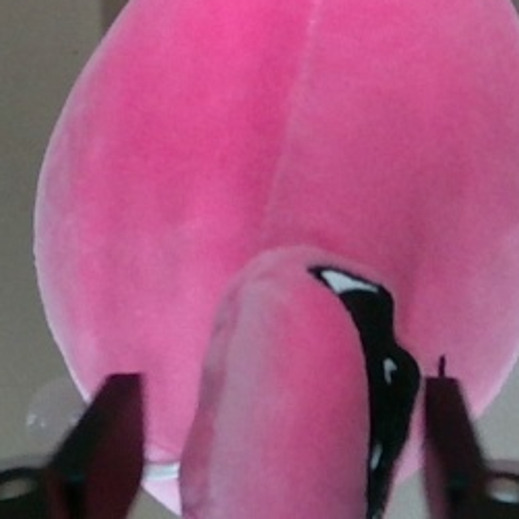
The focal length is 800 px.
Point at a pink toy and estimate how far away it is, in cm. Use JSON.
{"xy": [296, 191], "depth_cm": 14.9}
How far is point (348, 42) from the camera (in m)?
0.17
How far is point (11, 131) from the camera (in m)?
0.30
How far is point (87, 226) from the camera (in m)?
0.17
